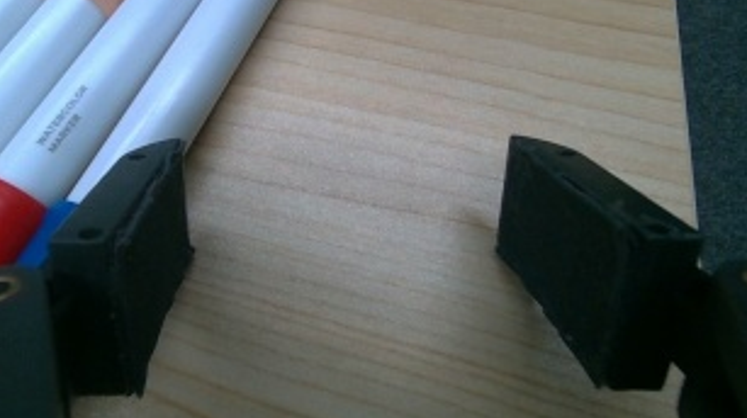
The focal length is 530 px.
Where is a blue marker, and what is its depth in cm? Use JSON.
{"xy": [198, 52], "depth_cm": 11.2}
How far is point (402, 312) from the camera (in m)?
0.099
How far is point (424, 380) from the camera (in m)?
0.093
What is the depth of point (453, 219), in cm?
10.8
